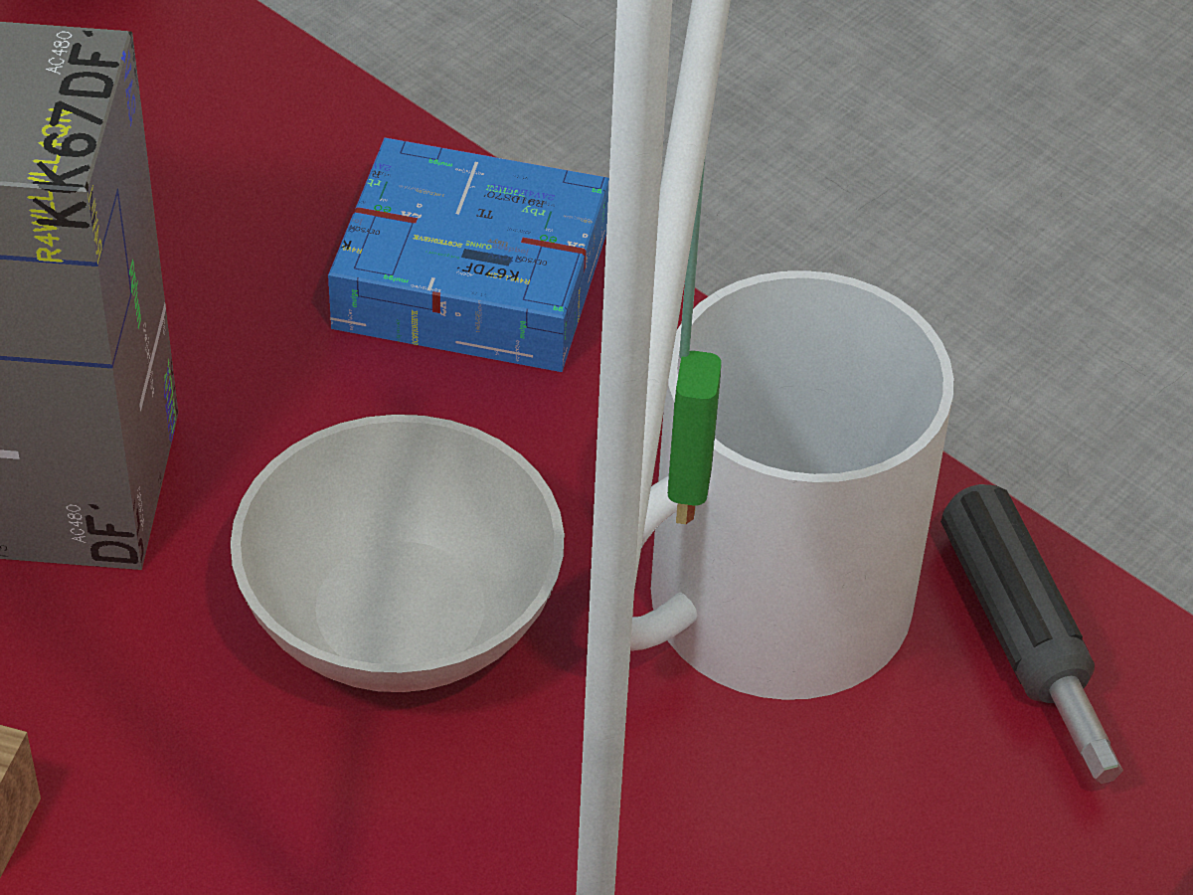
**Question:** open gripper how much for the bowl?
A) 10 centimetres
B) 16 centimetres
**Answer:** A) 10 centimetres

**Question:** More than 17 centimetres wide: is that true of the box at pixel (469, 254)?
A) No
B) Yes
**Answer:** A) No

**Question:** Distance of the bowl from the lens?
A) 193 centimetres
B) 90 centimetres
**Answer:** B) 90 centimetres

